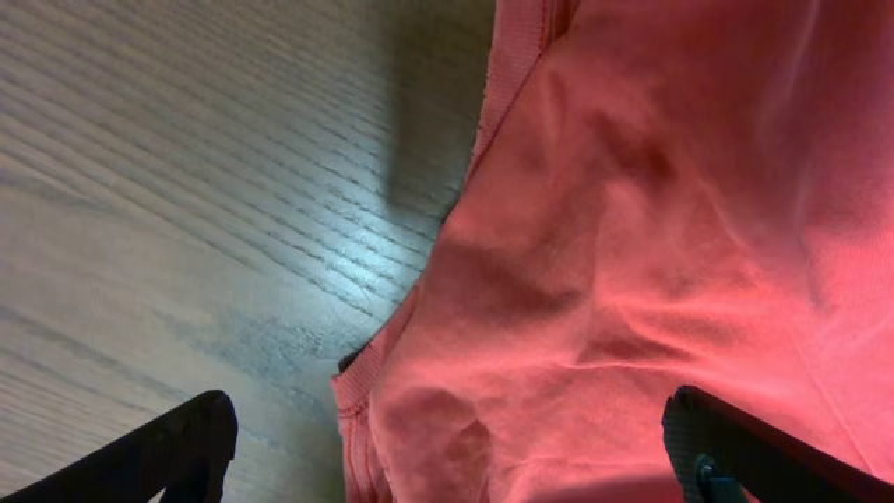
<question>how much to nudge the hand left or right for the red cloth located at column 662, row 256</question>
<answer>From here, 65 millimetres to the right.</answer>
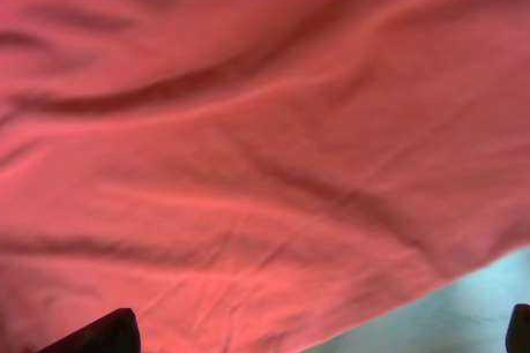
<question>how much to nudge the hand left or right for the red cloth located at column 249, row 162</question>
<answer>From here, 40 millimetres to the left.</answer>
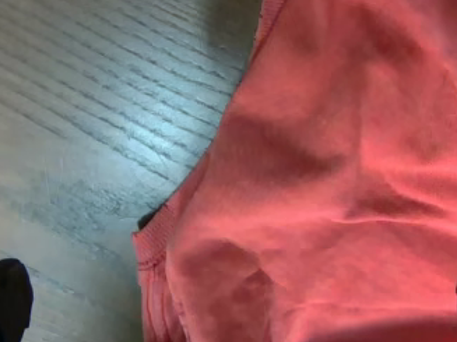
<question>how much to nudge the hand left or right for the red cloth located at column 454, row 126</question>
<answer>From here, 76 millimetres to the right.</answer>
